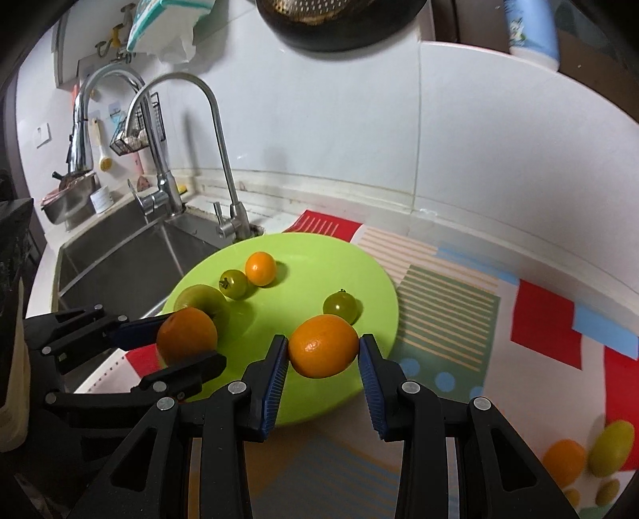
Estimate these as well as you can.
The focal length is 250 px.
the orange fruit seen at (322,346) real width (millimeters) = 34
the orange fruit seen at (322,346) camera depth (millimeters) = 109
